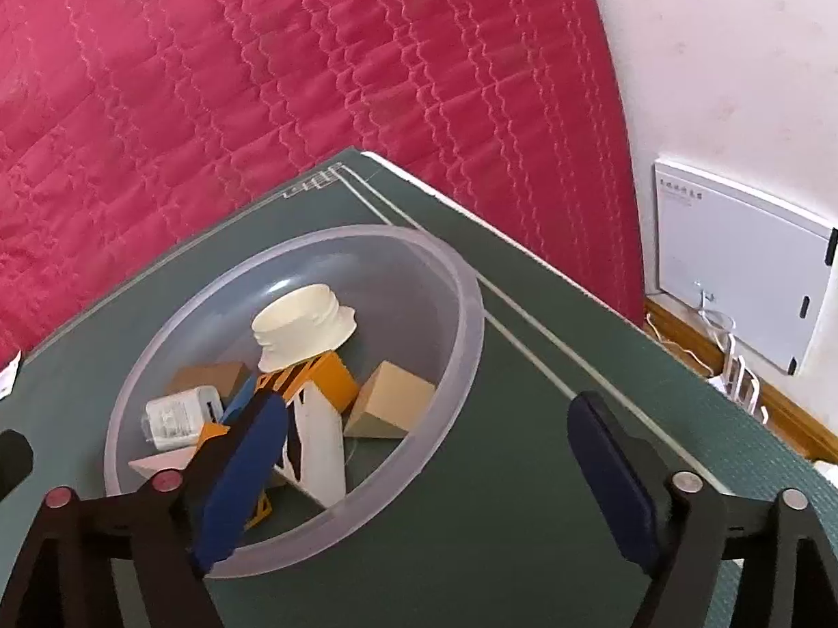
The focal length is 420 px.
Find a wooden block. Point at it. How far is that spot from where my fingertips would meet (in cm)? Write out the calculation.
Where the fingertips would meet: at (428, 395), depth: about 12.9 cm
Wooden block: at (395, 398), depth: about 17.4 cm
Ahead = object depth - fingertip depth = 17.4 - 12.9 = 4.5 cm
Right of the fingertips: about -1.4 cm
Down from the fingertips: about 1.4 cm
Distance = sqrt(ahead^2 + right^2 + down^2) = sqrt(4.5^2 + (-1.4)^2 + 1.4^2) = 4.9 cm
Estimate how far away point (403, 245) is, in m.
0.24
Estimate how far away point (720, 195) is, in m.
0.58
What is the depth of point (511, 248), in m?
0.26
